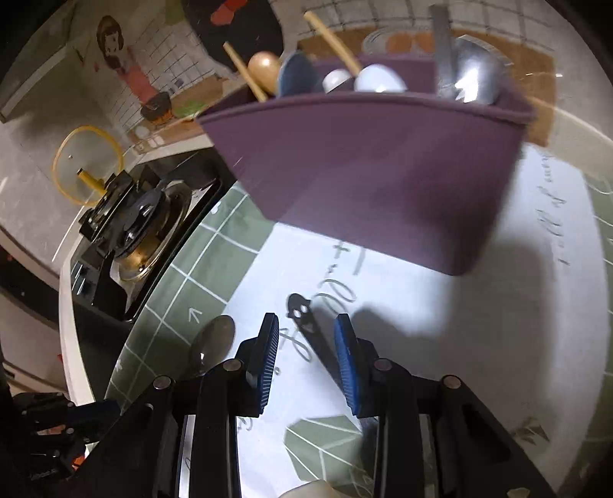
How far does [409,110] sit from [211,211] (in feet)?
0.646

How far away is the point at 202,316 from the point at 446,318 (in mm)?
176

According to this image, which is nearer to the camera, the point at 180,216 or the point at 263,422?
the point at 263,422

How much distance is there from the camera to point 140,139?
24.24 inches

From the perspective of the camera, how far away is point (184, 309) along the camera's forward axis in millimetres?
178

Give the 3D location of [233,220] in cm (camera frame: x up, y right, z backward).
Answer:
(3.6, -6.7, -20.8)

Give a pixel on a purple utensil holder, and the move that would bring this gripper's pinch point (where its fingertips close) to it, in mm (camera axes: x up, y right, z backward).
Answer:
[368, 172], offset (76, 27, 31)

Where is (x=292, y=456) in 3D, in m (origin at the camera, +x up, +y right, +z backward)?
(-0.114, -0.008, -0.101)

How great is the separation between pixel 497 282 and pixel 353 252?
10.2cm

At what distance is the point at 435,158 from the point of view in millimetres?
72

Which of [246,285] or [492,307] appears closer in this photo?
[492,307]

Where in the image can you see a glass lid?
(88, 165)

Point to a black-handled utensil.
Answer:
(307, 326)

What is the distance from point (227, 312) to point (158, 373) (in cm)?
9.0

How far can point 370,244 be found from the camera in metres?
0.150

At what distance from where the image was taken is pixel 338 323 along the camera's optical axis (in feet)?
0.363

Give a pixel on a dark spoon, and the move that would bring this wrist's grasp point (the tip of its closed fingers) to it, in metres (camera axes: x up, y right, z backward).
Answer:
[213,343], offset (-0.026, -0.071, -0.030)

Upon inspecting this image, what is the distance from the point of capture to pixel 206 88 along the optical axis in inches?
12.97

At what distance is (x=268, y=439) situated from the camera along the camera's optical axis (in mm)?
111

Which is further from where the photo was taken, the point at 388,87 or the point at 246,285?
the point at 246,285

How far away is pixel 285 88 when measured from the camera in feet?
0.268

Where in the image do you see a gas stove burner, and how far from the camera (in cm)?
(142, 226), 23.3 cm
